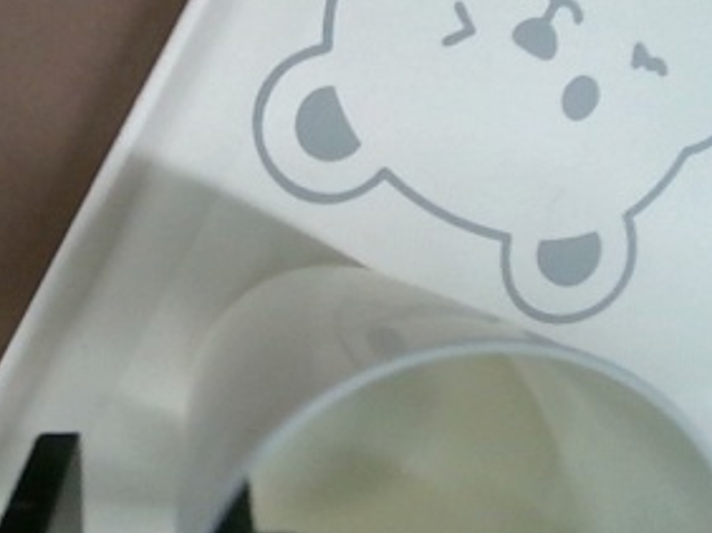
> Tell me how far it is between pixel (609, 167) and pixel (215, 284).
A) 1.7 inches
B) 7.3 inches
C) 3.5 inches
C) 3.5 inches
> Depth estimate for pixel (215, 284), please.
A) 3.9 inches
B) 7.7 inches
B) 7.7 inches
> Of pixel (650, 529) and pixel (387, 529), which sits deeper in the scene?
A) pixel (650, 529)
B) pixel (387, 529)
B) pixel (387, 529)
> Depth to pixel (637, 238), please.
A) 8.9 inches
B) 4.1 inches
A) 8.9 inches
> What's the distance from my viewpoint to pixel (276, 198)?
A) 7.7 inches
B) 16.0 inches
A) 7.7 inches
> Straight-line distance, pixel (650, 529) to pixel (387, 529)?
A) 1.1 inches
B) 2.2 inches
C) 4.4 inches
B) 2.2 inches
